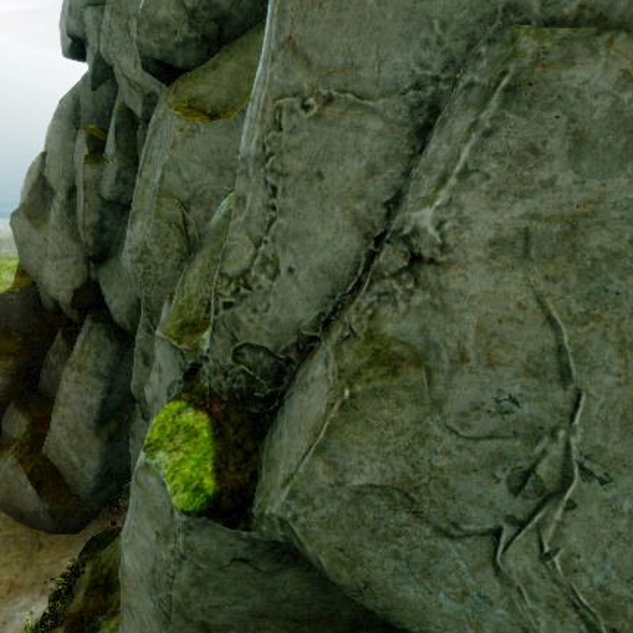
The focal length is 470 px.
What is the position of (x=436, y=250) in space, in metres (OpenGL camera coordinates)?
(0.61, 0.36, -2.51)

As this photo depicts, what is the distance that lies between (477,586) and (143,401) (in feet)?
19.2

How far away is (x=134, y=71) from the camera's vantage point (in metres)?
8.30

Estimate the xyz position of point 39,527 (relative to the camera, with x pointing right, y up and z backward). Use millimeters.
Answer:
(-8774, -6556, -14922)

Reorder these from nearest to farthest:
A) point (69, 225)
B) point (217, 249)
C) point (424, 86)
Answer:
point (424, 86) < point (217, 249) < point (69, 225)

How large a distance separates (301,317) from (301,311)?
0.13ft

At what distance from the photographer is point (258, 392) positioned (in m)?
3.59

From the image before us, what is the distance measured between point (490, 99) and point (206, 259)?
267 cm

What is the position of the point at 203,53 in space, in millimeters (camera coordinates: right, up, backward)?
(-1594, 3730, -6132)

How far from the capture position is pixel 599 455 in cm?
247

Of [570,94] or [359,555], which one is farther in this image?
[359,555]

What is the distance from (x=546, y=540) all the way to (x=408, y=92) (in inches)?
98.4

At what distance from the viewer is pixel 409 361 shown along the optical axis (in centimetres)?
273

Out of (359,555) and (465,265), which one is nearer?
(465,265)

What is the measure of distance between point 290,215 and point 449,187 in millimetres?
1150

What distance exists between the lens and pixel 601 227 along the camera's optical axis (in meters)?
2.28

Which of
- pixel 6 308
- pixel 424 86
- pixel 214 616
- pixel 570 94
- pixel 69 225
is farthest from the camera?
pixel 6 308

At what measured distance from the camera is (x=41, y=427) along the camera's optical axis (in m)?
15.7

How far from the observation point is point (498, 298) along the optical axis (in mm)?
2448

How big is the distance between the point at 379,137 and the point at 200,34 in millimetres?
4668

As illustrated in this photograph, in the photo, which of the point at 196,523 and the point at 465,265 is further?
the point at 196,523

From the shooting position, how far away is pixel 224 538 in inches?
124

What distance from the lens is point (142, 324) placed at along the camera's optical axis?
22.3 feet
